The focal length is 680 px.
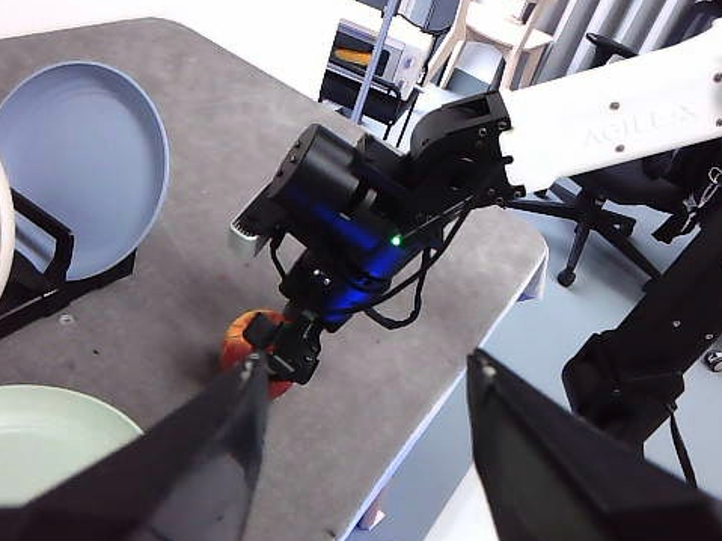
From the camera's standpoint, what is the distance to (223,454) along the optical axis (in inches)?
4.08

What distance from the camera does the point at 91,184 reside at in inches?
24.60

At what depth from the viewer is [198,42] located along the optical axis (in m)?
1.132

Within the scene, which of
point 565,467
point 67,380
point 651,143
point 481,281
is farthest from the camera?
point 481,281

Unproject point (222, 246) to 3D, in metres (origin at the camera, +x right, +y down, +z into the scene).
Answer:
(-0.151, -0.027, 0.748)

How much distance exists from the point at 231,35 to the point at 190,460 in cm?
142.3

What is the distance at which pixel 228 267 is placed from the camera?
28.55 inches

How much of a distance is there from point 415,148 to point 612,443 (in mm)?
359

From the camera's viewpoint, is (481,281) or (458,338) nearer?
(458,338)

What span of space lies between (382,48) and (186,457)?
1888 millimetres

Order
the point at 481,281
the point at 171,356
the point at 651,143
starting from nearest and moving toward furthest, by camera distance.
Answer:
the point at 651,143, the point at 171,356, the point at 481,281

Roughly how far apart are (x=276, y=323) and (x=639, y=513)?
1.599ft

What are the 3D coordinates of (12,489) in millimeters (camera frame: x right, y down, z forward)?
(-238, 149, 482)

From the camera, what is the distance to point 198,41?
1.138 m

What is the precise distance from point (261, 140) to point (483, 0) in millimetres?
2395

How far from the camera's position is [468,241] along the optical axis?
909mm

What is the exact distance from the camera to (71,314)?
24.18 inches

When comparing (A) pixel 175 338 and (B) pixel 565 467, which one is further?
(A) pixel 175 338

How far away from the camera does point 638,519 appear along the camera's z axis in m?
0.071

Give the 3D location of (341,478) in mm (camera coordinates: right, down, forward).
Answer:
(-16, 169, 567)

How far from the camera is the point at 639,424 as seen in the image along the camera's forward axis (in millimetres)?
613

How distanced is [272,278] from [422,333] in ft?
0.566
